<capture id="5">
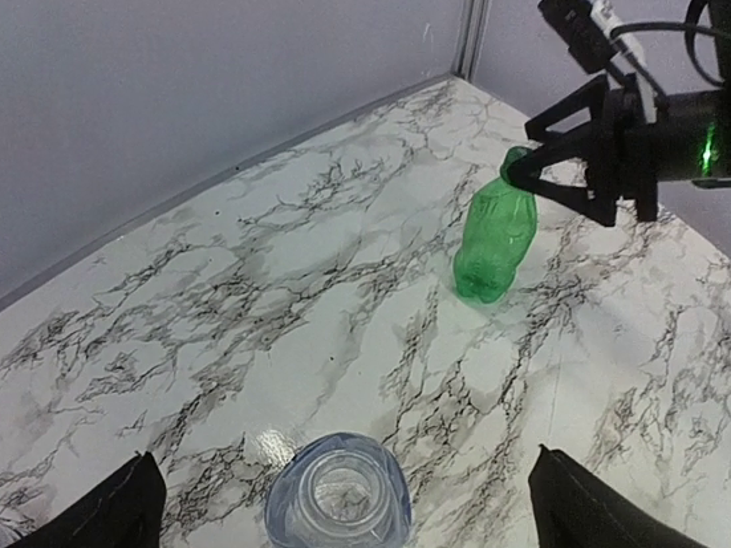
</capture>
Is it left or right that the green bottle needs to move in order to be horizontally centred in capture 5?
left
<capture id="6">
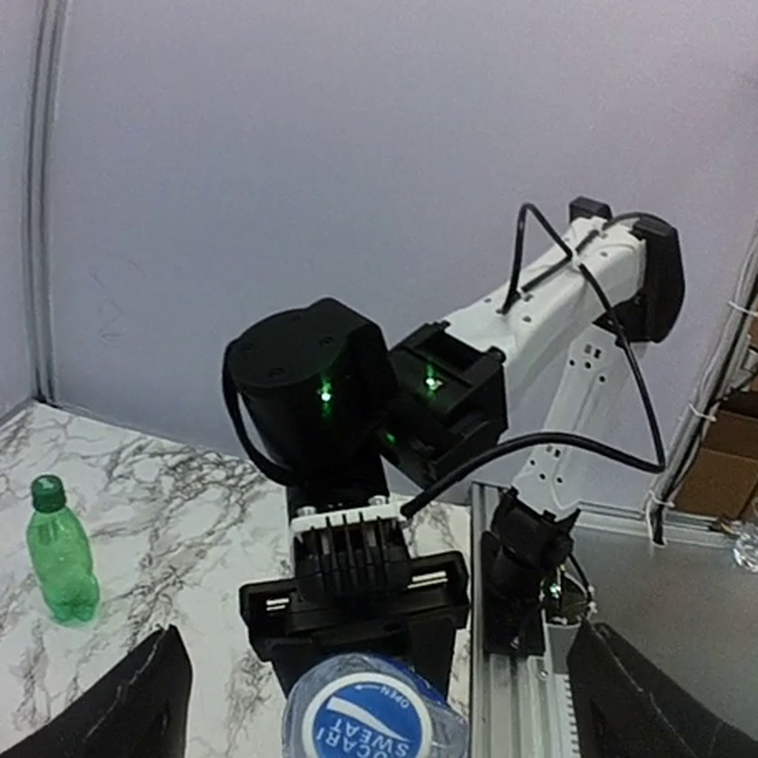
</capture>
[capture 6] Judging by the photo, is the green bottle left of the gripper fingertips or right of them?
left
